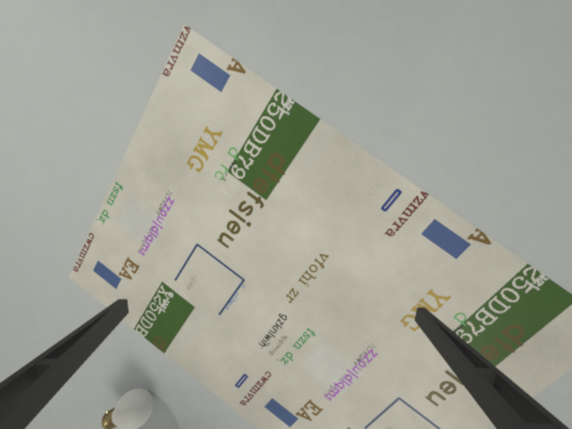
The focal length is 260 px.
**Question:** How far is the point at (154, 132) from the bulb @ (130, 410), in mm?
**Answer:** I'd say 205 mm.

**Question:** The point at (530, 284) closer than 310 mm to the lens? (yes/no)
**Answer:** yes

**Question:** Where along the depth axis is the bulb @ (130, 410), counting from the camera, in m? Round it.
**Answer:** 0.20 m.

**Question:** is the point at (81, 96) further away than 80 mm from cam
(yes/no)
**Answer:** yes

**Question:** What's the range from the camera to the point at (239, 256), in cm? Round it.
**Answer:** The depth is 18 cm.

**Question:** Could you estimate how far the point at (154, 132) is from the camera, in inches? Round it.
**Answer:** About 7 in from the camera.

